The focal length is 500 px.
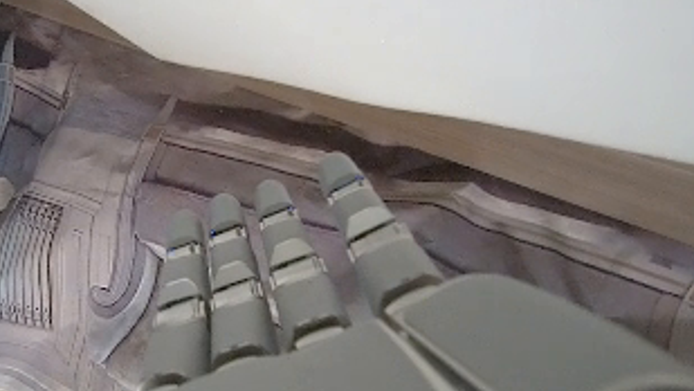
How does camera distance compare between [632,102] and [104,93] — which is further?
[104,93]

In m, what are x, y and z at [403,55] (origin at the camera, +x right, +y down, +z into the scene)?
(0.028, -0.076, 0.333)

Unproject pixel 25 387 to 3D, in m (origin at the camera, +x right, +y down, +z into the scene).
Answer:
(-0.482, 0.269, 0.649)

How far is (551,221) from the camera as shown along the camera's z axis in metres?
0.58

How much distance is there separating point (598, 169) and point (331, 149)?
0.866 feet

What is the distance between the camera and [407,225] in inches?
22.80

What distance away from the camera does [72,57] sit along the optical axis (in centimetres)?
73.0

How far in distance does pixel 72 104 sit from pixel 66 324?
303mm

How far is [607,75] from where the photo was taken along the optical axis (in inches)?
10.87

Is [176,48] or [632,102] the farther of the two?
[176,48]

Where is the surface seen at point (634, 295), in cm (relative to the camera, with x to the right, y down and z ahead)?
(24.5, 8.7, 54.6)

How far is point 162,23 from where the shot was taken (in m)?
0.47

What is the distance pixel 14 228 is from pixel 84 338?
0.18 meters

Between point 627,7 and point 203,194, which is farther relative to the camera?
point 203,194

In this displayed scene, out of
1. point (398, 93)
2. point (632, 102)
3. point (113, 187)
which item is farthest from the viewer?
point (113, 187)

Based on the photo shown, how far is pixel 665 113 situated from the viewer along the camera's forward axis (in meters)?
0.29

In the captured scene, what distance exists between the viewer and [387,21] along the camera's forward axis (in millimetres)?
297

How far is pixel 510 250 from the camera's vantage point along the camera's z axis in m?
0.58

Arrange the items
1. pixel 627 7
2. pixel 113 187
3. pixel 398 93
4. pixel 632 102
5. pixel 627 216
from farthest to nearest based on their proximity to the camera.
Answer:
pixel 113 187, pixel 627 216, pixel 398 93, pixel 632 102, pixel 627 7

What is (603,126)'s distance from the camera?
0.33m

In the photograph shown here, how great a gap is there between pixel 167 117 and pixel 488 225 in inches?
15.55

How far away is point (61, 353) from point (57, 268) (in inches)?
4.99

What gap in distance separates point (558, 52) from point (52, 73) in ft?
2.47
